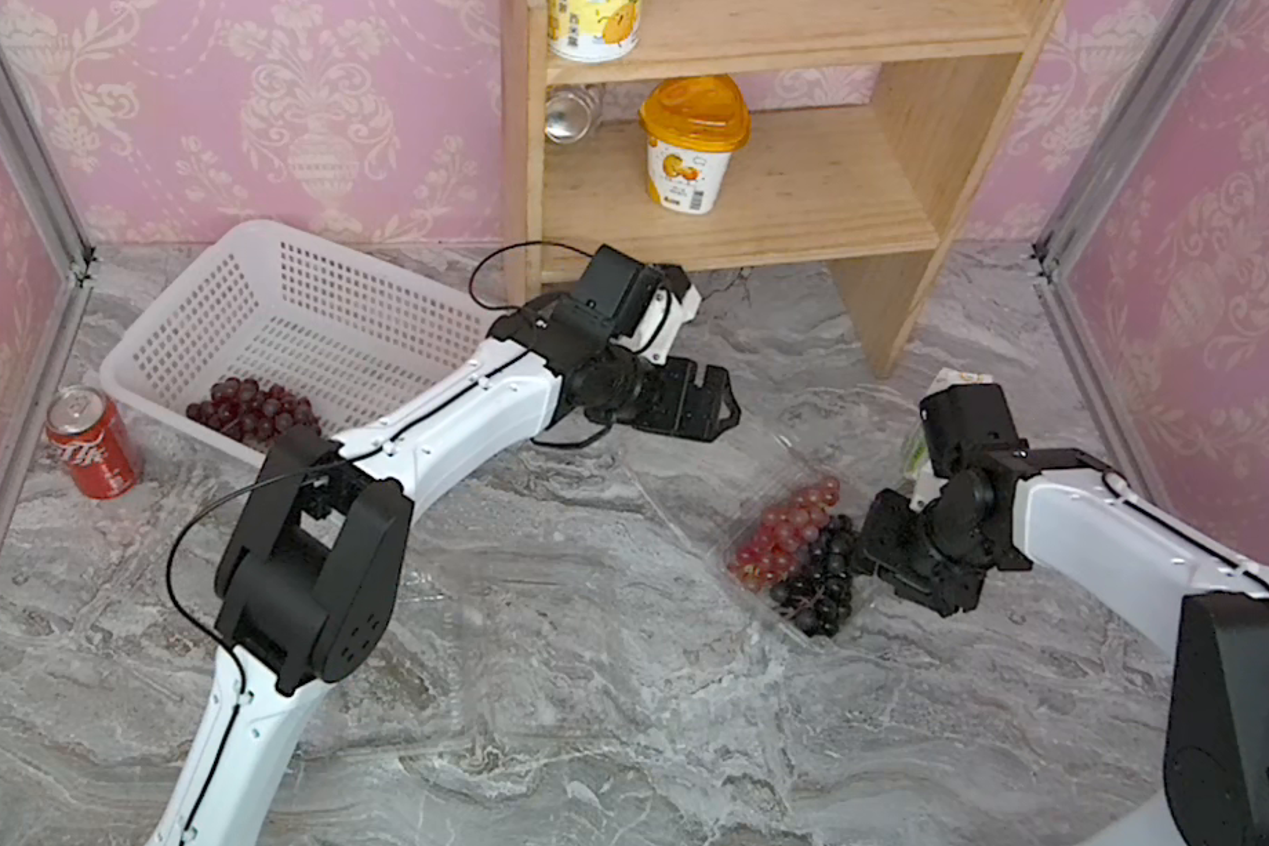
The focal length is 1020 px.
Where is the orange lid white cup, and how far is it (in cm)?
(691, 126), 89.5 cm
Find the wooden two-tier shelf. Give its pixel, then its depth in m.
(831, 95), 1.100 m
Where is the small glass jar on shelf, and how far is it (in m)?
(571, 111), 0.965 m
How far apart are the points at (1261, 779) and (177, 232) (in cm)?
114.5
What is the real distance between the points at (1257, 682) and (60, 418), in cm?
89.8
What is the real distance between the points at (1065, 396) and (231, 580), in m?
0.917
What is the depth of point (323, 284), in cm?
112.0
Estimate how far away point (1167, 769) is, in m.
0.504
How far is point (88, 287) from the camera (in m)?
1.219
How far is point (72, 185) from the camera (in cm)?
120.0
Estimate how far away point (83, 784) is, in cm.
85.1
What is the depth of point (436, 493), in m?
0.640
